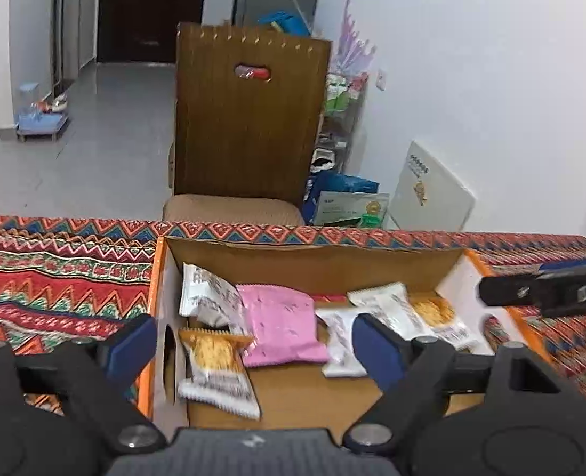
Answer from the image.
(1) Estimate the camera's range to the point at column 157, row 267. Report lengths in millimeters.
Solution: 298
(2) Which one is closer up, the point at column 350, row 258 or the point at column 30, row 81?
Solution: point at column 350, row 258
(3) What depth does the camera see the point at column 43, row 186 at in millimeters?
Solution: 1731
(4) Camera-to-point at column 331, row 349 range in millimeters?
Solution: 336
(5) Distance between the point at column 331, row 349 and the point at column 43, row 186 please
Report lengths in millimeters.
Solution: 1936
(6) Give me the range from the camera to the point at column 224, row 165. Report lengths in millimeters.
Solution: 1020
